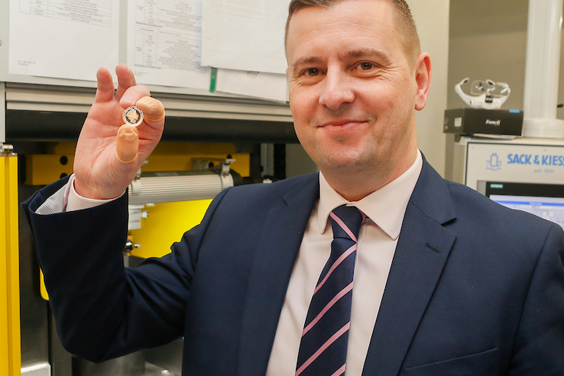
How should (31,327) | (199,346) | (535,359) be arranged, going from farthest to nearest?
(31,327), (199,346), (535,359)

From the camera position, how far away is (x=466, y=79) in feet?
7.81

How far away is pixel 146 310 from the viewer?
103 cm

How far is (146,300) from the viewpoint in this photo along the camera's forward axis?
1032mm

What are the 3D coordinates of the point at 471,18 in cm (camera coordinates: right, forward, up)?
(123, 409, 110)

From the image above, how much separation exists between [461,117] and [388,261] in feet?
5.42

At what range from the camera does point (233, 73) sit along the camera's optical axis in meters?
1.44

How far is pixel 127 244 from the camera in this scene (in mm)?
1418

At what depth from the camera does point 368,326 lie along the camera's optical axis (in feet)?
2.89

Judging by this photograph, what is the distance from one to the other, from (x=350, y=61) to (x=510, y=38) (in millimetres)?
3349

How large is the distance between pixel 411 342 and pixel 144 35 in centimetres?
82

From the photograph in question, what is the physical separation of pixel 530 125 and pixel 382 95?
195 centimetres

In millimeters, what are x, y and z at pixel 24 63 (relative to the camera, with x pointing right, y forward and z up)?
(-452, 1074, 217)

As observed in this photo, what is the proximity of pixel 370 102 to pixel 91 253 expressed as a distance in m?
0.47

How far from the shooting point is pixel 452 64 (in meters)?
4.16

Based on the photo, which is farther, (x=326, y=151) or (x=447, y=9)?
(x=447, y=9)

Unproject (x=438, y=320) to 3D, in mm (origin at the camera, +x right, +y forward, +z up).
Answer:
(216, 842, -182)

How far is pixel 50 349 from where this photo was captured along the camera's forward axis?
1.47 meters

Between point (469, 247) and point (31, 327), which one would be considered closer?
point (469, 247)

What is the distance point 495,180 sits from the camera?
2507mm

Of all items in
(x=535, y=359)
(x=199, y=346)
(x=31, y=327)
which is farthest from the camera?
(x=31, y=327)

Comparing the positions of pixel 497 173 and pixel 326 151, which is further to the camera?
pixel 497 173

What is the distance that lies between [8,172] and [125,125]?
1.06 feet
